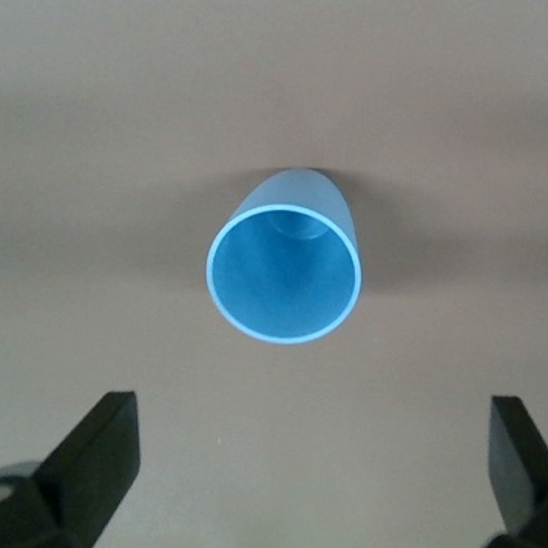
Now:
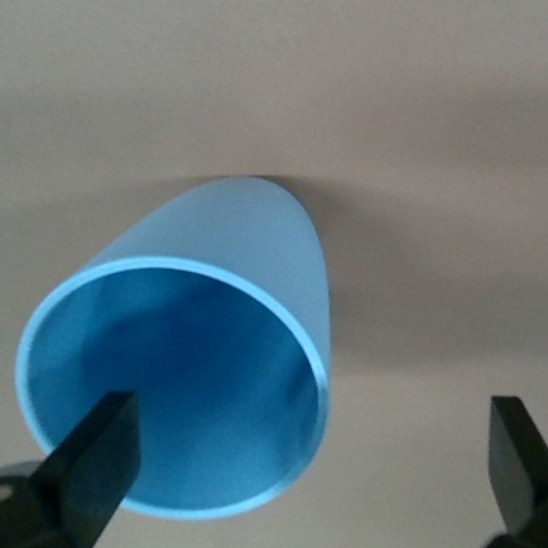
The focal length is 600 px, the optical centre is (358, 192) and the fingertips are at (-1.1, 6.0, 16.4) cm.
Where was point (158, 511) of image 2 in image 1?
[268, 337]
